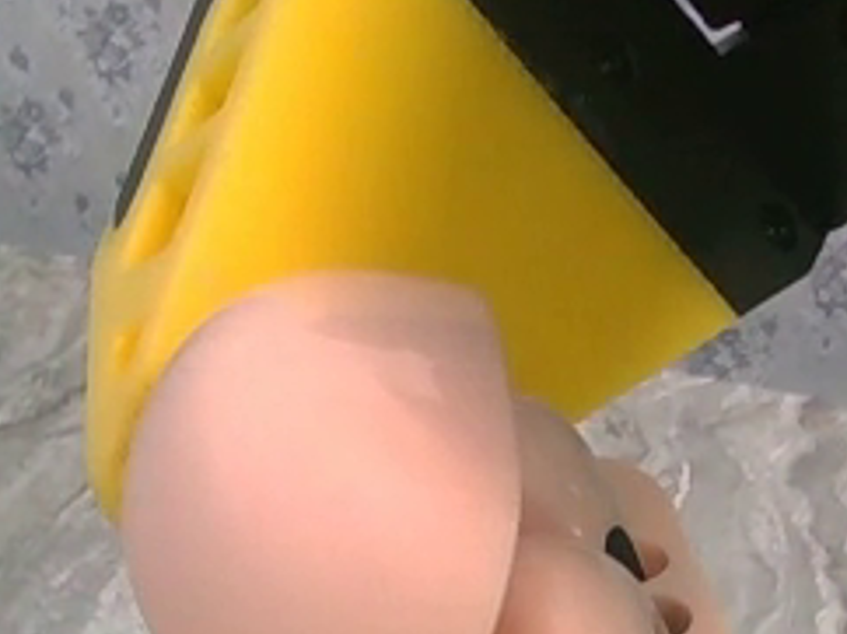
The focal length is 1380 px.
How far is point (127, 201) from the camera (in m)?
0.119
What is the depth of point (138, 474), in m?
0.066
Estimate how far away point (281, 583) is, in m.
0.062
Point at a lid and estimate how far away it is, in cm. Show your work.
Location: (320, 488)
Endpoints: (122, 484), (500, 587)
Size in pixels = sqrt((500 - 122)^2 + (587 - 484)^2) = 392 px
Physical size: about 1.9 cm
Depth = focal length * physical size / size in pixels = 1380 * 1.9 / 392 = 6.7 cm
